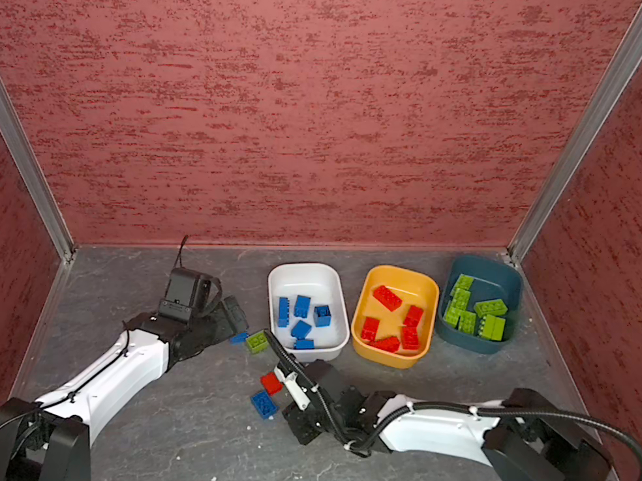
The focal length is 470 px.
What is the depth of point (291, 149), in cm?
103.7
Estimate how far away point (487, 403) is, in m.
0.539
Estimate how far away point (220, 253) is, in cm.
123.9
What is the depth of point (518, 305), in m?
1.054
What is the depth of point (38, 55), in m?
0.893
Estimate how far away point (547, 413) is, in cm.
50.2
